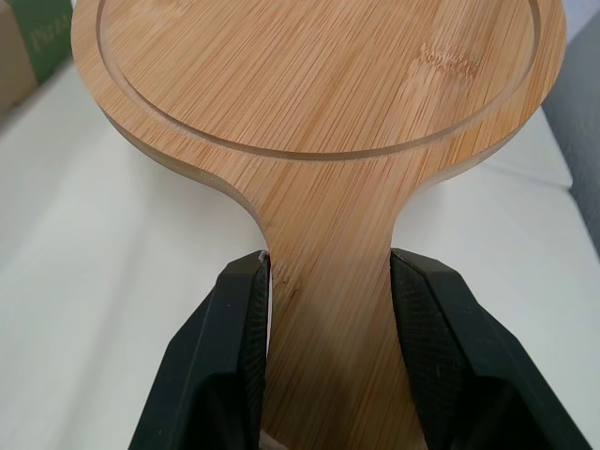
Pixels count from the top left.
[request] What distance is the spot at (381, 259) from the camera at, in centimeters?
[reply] About 9.6 centimeters.
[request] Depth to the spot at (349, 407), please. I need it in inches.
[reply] I'd estimate 3.2 inches.
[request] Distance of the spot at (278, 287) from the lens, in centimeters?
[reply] I'd say 9.3 centimeters.
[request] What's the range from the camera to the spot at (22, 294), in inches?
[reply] 6.3 inches or so.
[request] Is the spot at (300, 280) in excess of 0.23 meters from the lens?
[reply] no
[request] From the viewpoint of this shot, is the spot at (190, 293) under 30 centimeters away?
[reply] yes
